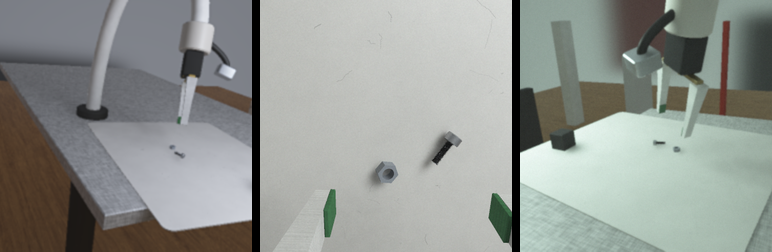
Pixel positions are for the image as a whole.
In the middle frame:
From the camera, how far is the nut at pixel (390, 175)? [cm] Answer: Around 19.5 cm.
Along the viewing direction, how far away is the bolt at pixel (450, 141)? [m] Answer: 0.193 m from the camera.
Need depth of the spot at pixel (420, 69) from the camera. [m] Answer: The spot at pixel (420, 69) sits about 0.182 m away.
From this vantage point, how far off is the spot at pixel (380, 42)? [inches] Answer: The camera is 6.7 in from the spot at pixel (380, 42).
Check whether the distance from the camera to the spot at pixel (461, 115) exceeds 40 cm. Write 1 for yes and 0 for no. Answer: 0
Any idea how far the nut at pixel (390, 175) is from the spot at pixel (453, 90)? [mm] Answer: Just about 72 mm.
